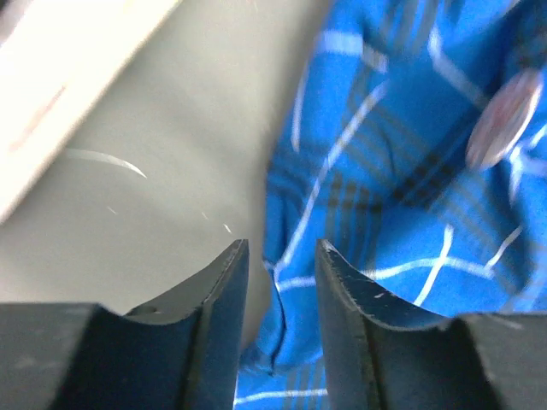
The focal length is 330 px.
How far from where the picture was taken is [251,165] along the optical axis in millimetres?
190

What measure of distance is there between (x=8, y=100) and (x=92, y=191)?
5.7 cm

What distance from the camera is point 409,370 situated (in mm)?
47

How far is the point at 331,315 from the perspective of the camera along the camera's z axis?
0.10m

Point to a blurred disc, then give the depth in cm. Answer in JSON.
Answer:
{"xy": [505, 119], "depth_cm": 16.2}

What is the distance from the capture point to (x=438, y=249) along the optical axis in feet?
0.59

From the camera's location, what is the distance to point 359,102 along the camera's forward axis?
0.18 meters

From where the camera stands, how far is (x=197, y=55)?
0.560 feet

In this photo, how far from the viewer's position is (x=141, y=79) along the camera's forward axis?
0.17m

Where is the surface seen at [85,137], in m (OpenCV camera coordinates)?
(-0.100, -0.036, 0.173)

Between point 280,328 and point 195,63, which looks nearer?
point 195,63

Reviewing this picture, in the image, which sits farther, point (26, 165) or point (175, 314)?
point (26, 165)

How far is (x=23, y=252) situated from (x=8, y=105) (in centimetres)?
7.9

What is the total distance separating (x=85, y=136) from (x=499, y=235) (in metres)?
0.23

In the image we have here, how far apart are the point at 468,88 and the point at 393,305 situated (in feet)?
0.51

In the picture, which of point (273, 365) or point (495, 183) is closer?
point (495, 183)

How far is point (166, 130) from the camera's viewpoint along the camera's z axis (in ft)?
0.58

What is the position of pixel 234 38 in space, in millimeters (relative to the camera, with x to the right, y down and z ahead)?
(-22, -86, 171)
